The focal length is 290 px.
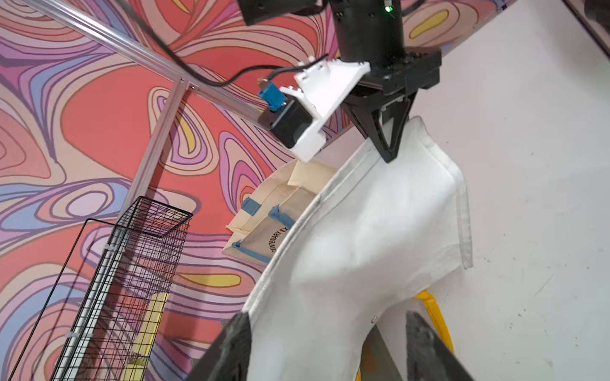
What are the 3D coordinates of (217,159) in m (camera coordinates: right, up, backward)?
(-0.242, 0.084, -0.814)

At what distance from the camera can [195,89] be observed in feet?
2.706

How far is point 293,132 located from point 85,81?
70.3 cm

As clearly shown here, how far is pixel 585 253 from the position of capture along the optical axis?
13.44 inches

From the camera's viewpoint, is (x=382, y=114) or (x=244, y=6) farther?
(x=382, y=114)

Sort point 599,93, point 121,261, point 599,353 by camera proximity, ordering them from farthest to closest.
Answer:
point 121,261 → point 599,93 → point 599,353

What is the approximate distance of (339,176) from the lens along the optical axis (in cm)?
26.7

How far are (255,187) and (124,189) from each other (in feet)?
1.053

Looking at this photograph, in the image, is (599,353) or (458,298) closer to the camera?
(599,353)

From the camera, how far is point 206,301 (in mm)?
682

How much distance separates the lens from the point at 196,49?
29.37 inches

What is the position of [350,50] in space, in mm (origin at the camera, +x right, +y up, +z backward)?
(39, 111, -232)

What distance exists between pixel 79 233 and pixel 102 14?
19.51 inches

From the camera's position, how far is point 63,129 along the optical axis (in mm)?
627

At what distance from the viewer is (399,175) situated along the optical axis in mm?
292

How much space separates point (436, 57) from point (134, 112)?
28.71 inches

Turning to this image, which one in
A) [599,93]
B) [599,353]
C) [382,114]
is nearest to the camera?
[382,114]

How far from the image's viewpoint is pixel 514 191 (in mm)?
427

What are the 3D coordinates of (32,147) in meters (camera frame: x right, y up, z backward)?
(-0.525, 0.081, -0.588)

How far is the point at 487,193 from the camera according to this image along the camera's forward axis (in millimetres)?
460

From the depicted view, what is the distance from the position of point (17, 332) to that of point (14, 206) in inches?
7.83

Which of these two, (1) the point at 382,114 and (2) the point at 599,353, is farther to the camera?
(2) the point at 599,353

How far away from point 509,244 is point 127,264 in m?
0.688
